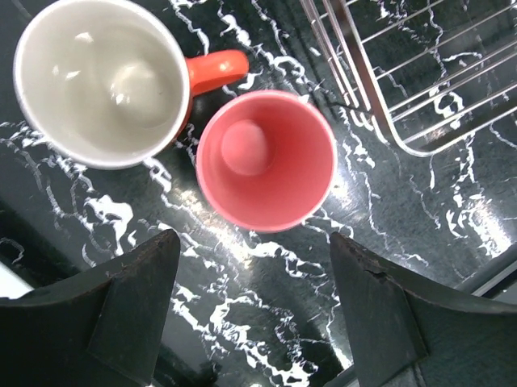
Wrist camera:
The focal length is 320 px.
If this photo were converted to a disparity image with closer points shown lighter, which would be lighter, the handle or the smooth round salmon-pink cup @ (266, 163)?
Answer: the handle
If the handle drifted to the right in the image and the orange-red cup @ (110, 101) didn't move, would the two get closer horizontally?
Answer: no
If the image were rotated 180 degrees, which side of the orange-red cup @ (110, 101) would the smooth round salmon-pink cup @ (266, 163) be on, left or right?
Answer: left
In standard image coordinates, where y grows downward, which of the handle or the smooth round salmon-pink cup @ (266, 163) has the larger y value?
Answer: the smooth round salmon-pink cup
